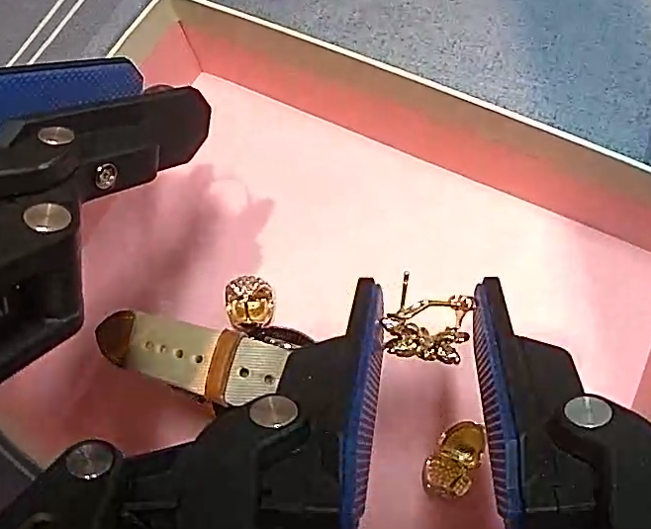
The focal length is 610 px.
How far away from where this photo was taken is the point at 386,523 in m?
0.178

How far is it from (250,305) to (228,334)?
0.176ft

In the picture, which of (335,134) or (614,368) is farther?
(335,134)

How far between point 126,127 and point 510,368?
87 mm

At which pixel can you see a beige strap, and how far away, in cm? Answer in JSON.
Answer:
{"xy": [193, 354], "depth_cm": 14.4}

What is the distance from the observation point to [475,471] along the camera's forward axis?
6.94 inches

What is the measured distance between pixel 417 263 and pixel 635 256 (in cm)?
7.6

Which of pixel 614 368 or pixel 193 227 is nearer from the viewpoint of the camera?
pixel 614 368

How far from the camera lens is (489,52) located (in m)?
0.221

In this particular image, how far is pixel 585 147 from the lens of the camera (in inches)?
6.10

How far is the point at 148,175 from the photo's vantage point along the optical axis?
0.395ft

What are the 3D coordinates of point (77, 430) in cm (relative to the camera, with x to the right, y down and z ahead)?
(-8.9, 6.2, 20.0)

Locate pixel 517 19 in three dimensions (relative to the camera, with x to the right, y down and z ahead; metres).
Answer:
(0.077, -0.099, 0.224)

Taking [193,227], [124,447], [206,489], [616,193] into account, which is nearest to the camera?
[206,489]

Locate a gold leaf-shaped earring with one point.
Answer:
(425, 333)

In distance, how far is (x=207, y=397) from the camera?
139mm

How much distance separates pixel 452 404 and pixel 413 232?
6.0 cm

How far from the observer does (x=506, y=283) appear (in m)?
0.195

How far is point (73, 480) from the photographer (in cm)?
7.5
